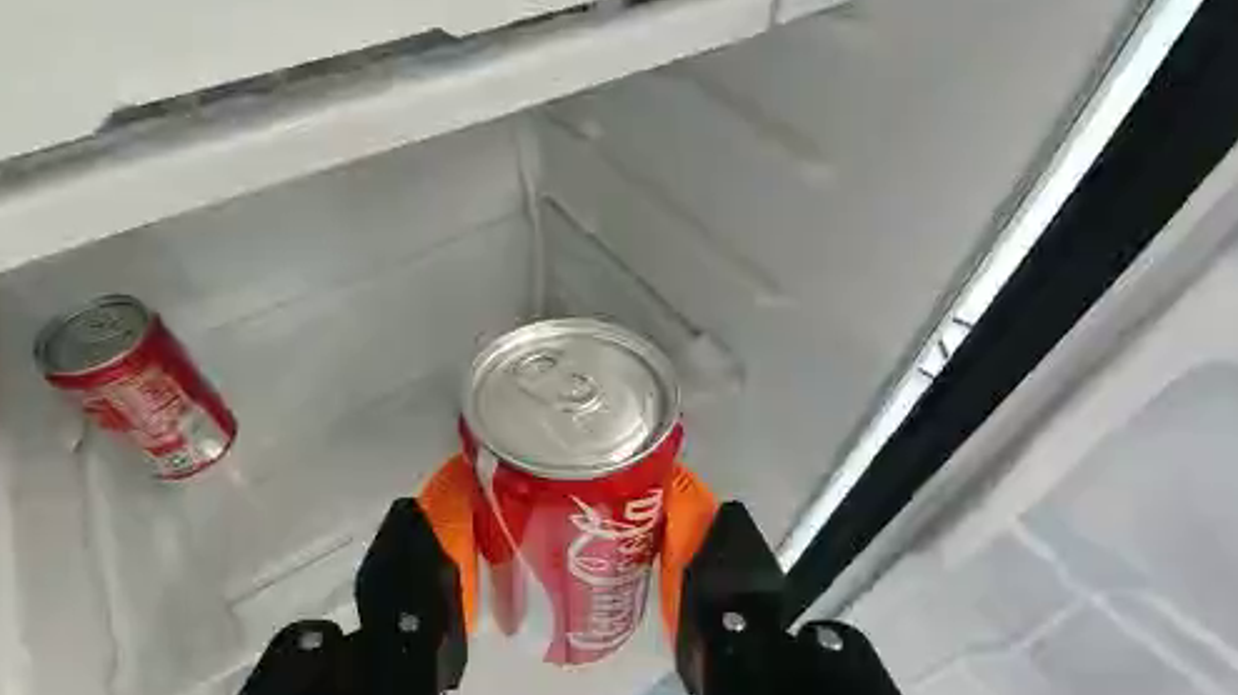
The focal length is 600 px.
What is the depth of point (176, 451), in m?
0.34
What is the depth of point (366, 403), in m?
0.58
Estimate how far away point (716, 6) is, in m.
0.20
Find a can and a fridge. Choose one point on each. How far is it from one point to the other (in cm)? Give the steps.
Can: at (111, 353), depth ≈ 29.4 cm
Fridge: at (694, 151), depth ≈ 35.5 cm
Difference in the image plane ≈ 32.3 cm
Depth difference = 35.5 - 29.4 = 6.1 cm
Total distance = √(difference in the image plane² + depth difference²) = √(32.3² + 6.1²) = 32.9 cm
